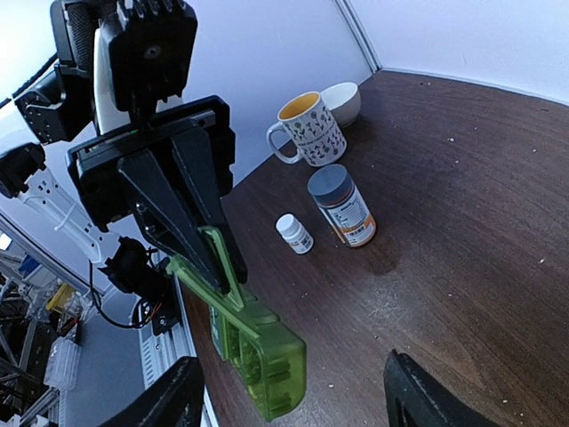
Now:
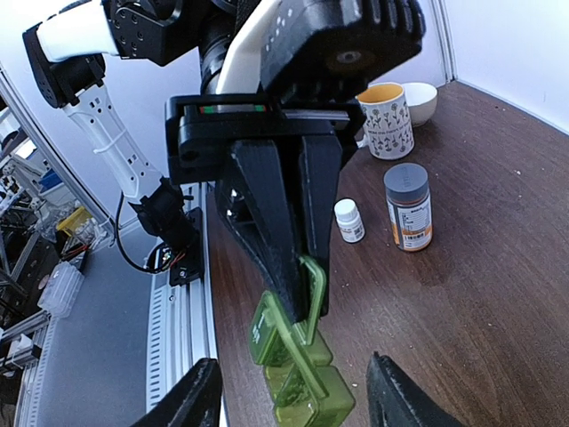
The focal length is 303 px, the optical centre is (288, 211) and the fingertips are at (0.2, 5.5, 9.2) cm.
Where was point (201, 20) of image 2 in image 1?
[85, 98]
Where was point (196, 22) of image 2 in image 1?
[84, 101]
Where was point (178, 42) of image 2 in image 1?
[76, 119]
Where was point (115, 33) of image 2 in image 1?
[32, 127]
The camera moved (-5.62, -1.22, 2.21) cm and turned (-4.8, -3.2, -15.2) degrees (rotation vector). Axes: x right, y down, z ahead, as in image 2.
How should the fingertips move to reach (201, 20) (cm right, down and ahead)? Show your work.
Match in image 1: (85, 98)
Lens distortion: too large to triangulate
Depth ≈ 17.8 cm
Right of the camera ≈ -6.2 cm
Down from the camera ≈ -13.5 cm
From the fingertips = (right, down, depth) − fingertips = (-6.2, -13.5, 17.8) − (0.2, 5.5, 9.2) = (-6.4, -19.0, 8.6) cm
Between the fingers? no
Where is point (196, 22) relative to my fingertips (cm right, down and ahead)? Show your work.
Match in image 1: (84, 101)
Lens distortion: too large to triangulate
Depth ≈ 17.4 cm
Right of the camera ≈ -6.4 cm
Down from the camera ≈ -13.1 cm
From the fingertips = (right, down, depth) − fingertips = (-6.4, -13.1, 17.4) − (0.2, 5.5, 9.2) = (-6.6, -18.6, 8.2) cm
Between the fingers? no
